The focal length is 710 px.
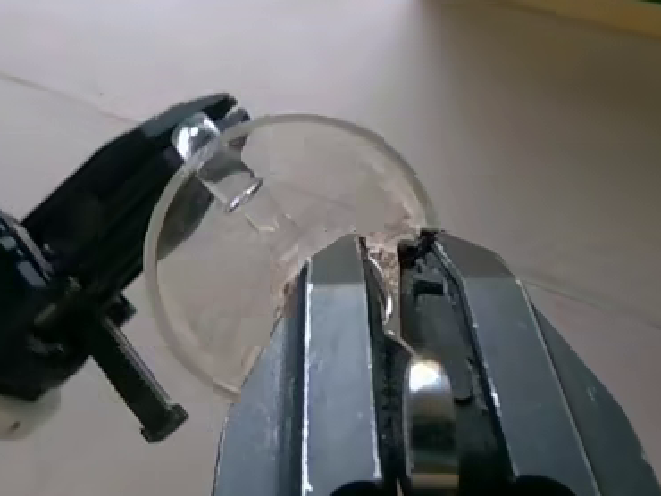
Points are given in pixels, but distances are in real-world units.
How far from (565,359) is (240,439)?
3.3 centimetres

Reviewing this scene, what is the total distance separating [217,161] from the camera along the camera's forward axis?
150mm

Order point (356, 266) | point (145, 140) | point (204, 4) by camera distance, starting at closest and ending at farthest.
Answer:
point (356, 266) < point (145, 140) < point (204, 4)

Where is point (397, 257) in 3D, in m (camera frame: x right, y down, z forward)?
(0.009, 0.001, 0.092)

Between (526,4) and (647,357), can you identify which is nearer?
(647,357)

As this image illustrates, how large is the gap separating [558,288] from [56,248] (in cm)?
18.1

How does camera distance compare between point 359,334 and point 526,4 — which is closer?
point 359,334

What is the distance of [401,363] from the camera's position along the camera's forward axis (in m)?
0.07

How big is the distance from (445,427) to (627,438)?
0.02 metres

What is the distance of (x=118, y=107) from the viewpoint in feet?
1.40

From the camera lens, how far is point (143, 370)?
0.20 meters

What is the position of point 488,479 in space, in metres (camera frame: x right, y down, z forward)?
(0.014, 0.020, 0.062)

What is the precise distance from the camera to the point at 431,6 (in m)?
0.37

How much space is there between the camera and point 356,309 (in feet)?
0.24

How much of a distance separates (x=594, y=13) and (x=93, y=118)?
29.1cm

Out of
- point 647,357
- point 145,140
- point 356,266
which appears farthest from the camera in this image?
point 647,357

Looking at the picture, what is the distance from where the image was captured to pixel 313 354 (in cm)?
7.0

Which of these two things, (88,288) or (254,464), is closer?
(254,464)

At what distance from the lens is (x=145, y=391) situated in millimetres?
203

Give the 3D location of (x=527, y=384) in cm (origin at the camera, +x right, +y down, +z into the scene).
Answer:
(1.9, 1.3, 6.7)

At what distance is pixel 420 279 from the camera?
0.282 feet
